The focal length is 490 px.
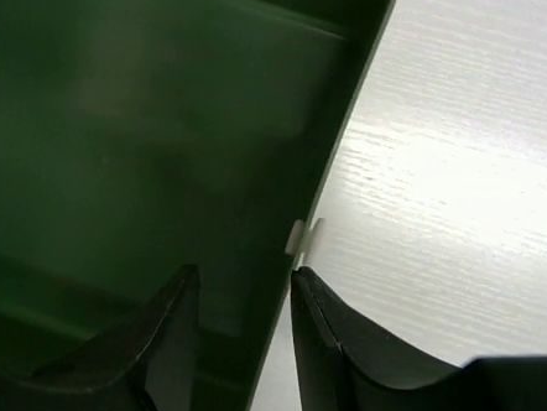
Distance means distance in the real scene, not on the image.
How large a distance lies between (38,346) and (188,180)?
105 millimetres

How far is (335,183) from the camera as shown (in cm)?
22.4

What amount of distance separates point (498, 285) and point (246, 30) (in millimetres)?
163

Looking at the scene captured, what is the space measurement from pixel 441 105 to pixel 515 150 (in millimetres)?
38

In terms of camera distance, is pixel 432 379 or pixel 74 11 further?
pixel 74 11

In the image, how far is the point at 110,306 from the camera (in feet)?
0.775

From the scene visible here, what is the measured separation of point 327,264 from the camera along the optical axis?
0.754 feet

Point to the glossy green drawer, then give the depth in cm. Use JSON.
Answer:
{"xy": [95, 124], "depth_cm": 22.5}

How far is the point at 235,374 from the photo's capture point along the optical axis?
9.32 inches

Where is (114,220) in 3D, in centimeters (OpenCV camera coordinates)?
(-7.7, 0.7, 23.1)

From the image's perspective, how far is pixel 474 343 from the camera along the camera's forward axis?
0.758 ft

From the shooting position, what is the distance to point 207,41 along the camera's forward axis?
0.715 ft

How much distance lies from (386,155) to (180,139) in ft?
0.310

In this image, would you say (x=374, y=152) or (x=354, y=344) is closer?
(x=354, y=344)

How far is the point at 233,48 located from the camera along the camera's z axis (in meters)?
0.218

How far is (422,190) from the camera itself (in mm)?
223

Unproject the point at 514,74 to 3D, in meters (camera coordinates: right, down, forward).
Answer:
(0.104, -0.057, 0.214)
